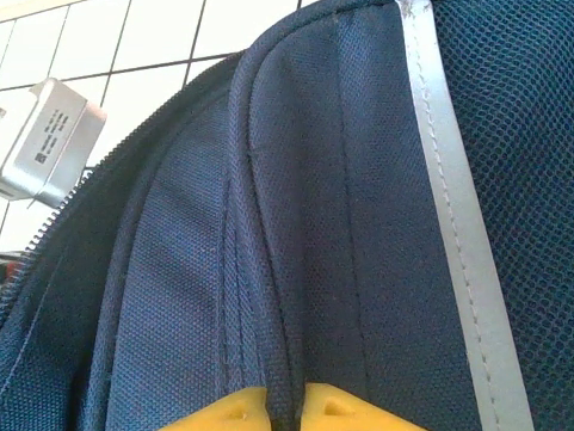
Tell me: the spot at (18,20) or the spot at (189,134), which is nearer the camera? Reply in plain English.
=> The spot at (189,134) is in front.
Along the viewing direction, how far away is the spot at (568,182)? Answer in inches. Reply in plain English.
=> It's roughly 5.0 inches from the lens.
For this image, is the spot at (323,56) less than 10 inches away from the camera?
=> Yes.
Depth reading at the spot at (528,419)? Answer in inches. Reply in plain English.
=> About 4.3 inches from the camera.
How far is the spot at (561,135) located from the spot at (345,324)? Answer in inches. Reply in plain English.
=> Around 3.1 inches.
The spot at (561,135) — depth? Answer in inches. Reply in plain English.
=> The spot at (561,135) sits about 5.2 inches away.
